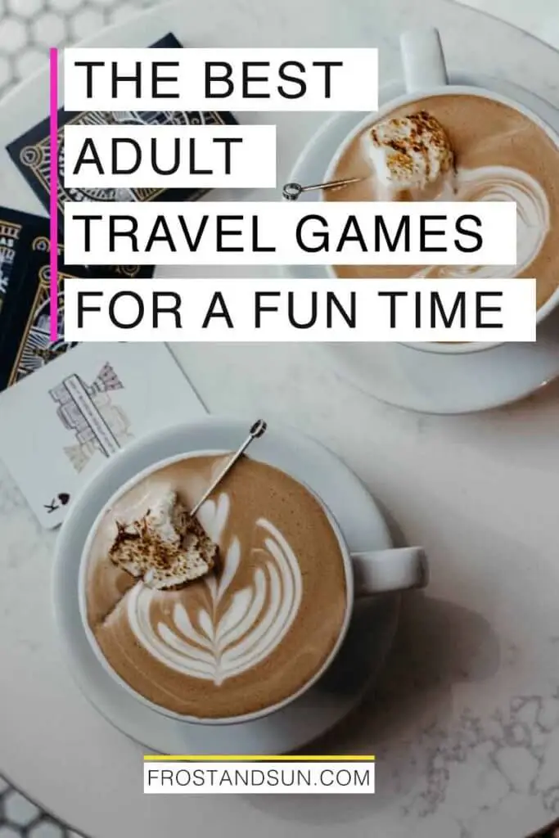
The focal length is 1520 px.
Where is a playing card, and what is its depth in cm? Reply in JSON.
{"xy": [39, 150], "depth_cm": 62.7}
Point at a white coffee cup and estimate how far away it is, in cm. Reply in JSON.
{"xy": [357, 586], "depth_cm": 55.3}
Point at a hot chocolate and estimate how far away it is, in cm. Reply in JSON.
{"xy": [232, 602], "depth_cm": 54.8}
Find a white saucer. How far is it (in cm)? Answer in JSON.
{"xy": [348, 659], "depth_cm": 59.3}
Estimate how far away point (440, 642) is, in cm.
60.9
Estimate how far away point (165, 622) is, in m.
0.549
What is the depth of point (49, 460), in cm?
61.8
